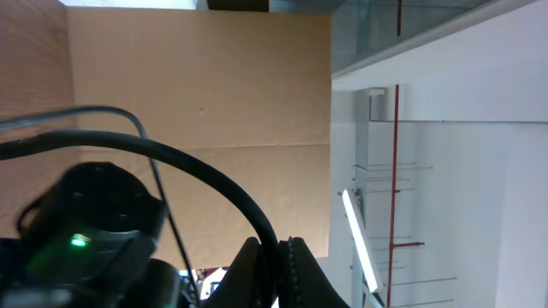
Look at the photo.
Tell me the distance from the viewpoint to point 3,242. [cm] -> About 16.1 centimetres from the camera.
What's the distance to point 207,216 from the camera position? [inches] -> Depth: 35.7 inches.
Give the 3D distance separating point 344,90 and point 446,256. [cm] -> roughly 226.2 centimetres
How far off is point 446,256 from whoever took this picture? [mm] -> It's about 2977 millimetres away.
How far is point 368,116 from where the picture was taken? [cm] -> Its depth is about 343.0 centimetres.
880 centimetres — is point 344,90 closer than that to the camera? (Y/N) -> Y
